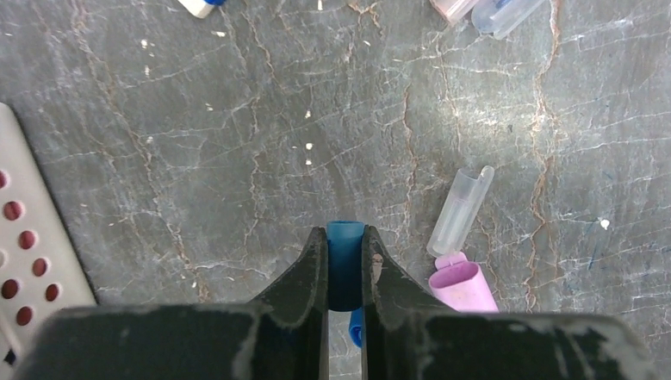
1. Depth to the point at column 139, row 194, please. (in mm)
182
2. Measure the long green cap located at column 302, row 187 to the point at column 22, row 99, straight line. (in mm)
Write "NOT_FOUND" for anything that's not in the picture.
NOT_FOUND
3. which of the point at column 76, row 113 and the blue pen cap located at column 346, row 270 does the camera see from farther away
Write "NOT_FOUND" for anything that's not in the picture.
point at column 76, row 113
